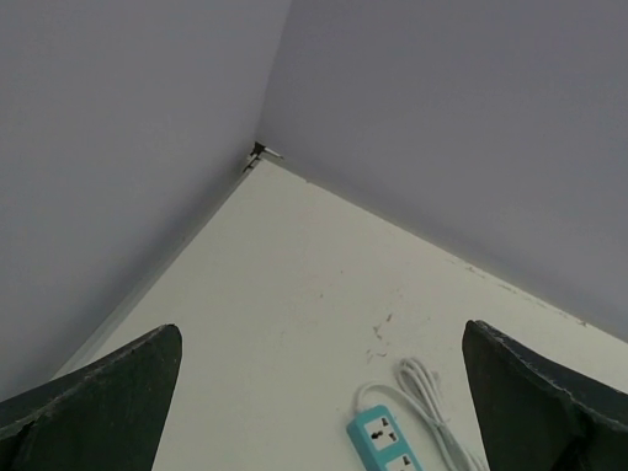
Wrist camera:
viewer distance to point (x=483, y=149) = 29 in
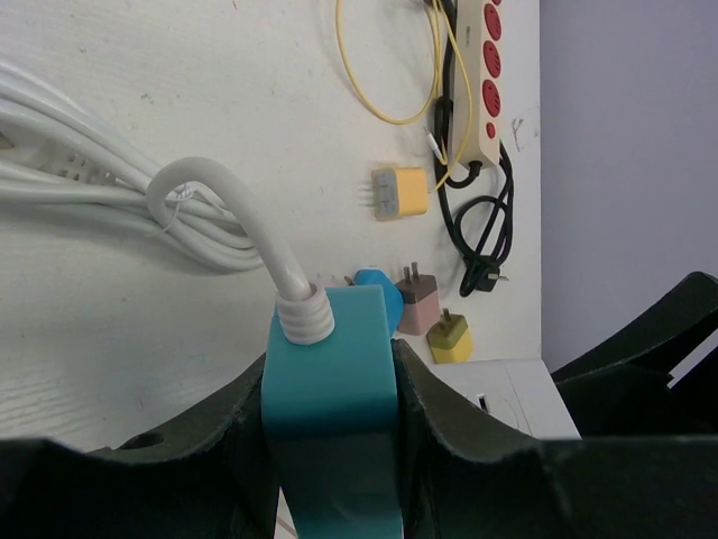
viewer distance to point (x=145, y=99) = 9 in
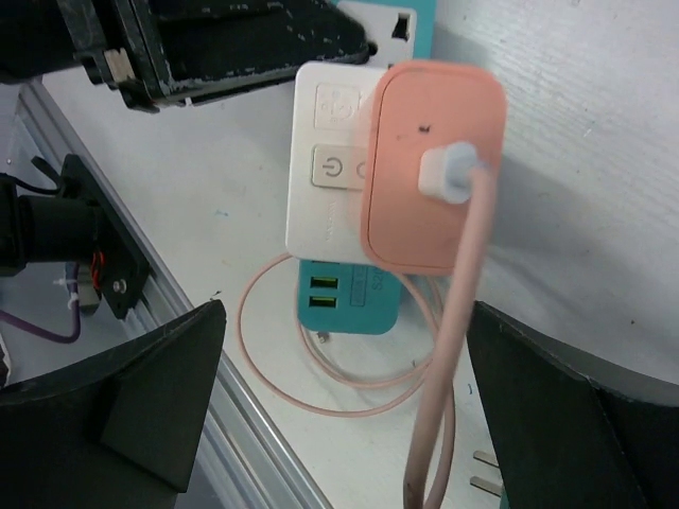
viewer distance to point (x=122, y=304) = 15 in
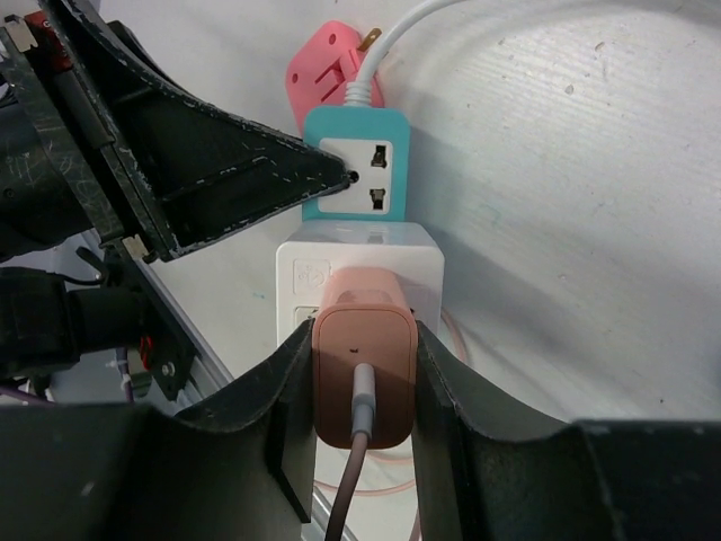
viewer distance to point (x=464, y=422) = 3 in
